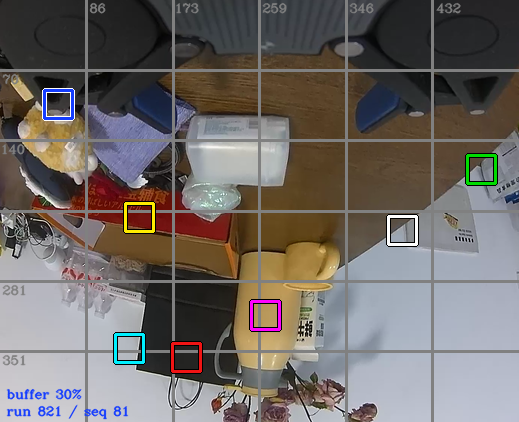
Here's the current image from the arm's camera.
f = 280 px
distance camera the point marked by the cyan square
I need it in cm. Around 68.3 cm
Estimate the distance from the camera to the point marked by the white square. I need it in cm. Around 95.1 cm
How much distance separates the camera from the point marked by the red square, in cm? Around 61.2 cm
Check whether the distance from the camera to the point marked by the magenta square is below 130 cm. Yes
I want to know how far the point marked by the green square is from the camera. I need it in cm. Around 116.5 cm
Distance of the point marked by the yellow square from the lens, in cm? Around 33.4 cm
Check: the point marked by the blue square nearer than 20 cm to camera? Yes
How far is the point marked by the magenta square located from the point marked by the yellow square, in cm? Around 32.3 cm
